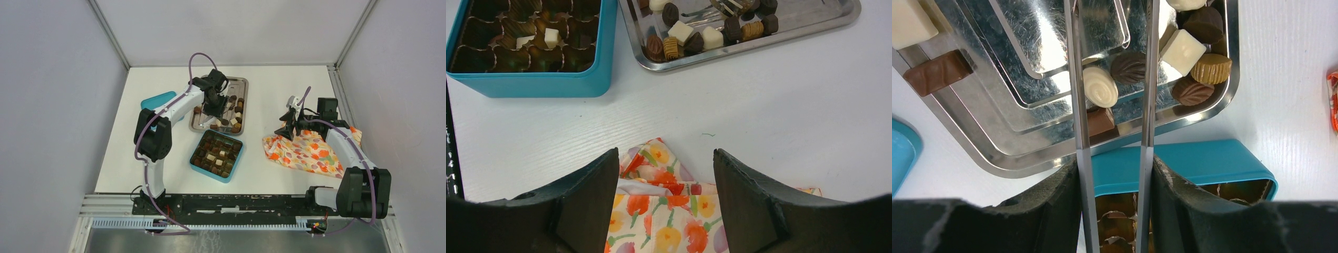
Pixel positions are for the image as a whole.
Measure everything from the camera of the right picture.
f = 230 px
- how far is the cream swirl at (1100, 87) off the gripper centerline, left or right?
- Left by 13 millimetres.
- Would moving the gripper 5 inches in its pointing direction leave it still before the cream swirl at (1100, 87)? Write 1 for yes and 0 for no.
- 0
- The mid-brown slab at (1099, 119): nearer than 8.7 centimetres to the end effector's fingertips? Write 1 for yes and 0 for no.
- 1
